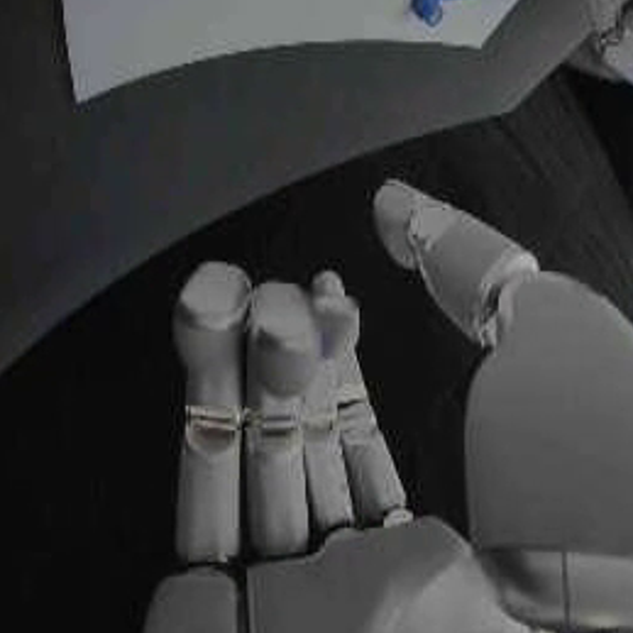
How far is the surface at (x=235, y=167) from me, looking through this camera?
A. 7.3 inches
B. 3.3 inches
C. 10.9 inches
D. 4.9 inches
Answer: C
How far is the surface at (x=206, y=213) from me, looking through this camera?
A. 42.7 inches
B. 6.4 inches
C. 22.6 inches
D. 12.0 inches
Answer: D
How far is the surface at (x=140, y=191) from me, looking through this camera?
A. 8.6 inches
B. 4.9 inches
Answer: A
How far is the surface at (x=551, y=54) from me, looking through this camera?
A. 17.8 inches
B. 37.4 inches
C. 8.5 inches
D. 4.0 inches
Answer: A
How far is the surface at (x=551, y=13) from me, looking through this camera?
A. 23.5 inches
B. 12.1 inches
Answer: B
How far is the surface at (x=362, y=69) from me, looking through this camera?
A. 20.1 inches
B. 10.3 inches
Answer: B
